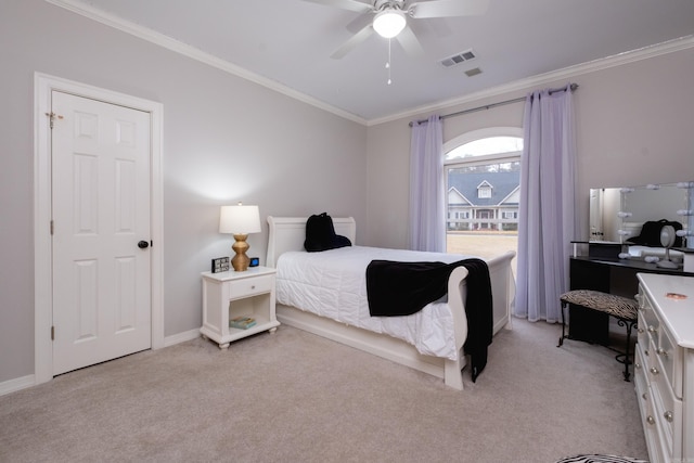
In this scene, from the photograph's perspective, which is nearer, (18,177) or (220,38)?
(18,177)

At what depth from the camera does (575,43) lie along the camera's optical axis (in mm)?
2822

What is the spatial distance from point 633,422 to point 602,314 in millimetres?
1296

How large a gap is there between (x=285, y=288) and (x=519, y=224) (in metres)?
2.81

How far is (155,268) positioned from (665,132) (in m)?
4.87

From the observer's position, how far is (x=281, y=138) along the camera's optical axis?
12.4ft

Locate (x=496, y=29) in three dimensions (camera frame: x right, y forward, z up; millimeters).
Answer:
(1269, 2607, 1717)

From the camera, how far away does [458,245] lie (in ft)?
14.4

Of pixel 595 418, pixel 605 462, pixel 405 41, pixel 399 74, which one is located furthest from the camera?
pixel 399 74

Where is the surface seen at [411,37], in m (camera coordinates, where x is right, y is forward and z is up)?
(0.47, 2.21, 1.40)

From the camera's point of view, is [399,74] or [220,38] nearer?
[220,38]

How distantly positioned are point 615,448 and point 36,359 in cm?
360

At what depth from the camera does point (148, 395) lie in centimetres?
201

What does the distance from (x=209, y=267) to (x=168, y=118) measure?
56.9 inches

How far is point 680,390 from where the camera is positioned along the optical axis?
1.06 metres

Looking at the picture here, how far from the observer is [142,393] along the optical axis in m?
2.04

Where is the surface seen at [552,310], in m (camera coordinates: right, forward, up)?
(2.26, 3.37, -0.87)

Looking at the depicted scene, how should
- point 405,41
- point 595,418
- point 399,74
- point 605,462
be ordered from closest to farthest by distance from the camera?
1. point 605,462
2. point 595,418
3. point 405,41
4. point 399,74

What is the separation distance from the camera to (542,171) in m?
3.44

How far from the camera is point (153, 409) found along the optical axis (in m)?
1.86

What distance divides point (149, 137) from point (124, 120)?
20 cm

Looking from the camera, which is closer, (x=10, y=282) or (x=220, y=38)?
(x=10, y=282)

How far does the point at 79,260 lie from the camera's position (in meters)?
2.34
